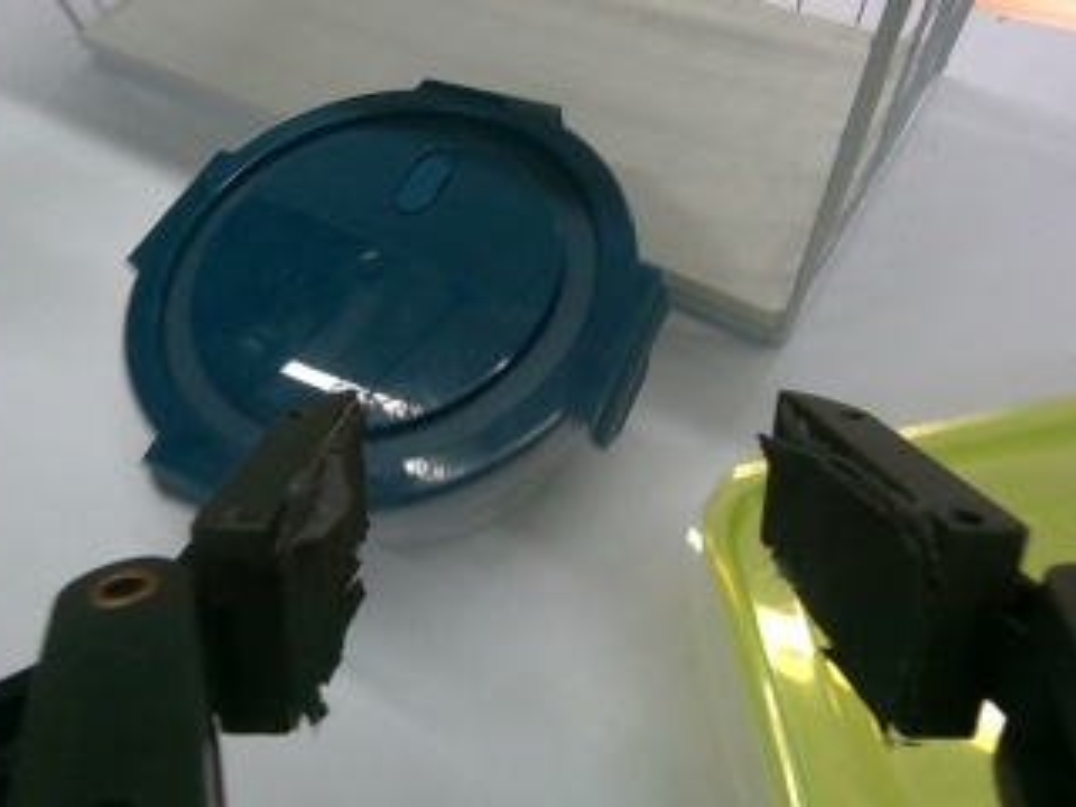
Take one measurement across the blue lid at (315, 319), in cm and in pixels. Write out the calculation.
True size ≈ 14.3 cm
Edges: (125, 359), (635, 253)
Size in the image = √((635 - 125)² + (359 - 253)²) = 521 px
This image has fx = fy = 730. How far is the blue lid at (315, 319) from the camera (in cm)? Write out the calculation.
Distance from the camera = focal length × true size / size in the image = 730 × 14.3 / 521 = 20.0 cm
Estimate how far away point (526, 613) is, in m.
0.221
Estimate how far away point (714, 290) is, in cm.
25.2
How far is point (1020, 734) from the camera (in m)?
0.066
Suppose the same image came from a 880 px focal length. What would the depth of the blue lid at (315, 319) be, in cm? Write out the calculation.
Distance from the camera = focal length × true size / size in the image = 880 × 14.3 / 521 = 24.2 cm
